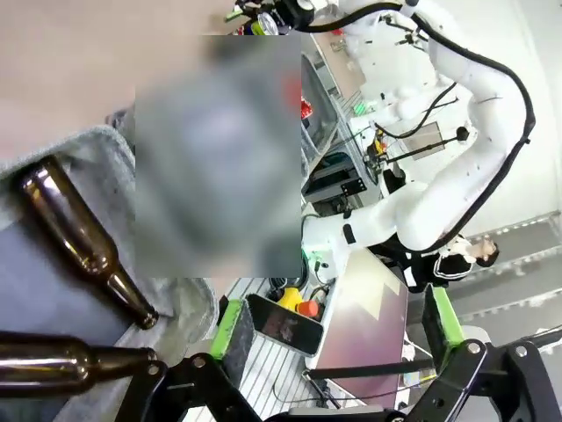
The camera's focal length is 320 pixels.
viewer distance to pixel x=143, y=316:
284 millimetres
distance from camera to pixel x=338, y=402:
731 millimetres
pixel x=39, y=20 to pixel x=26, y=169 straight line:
225 millimetres
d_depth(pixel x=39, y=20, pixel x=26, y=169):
50 millimetres
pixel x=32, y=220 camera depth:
231 millimetres
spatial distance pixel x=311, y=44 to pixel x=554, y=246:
3254 millimetres
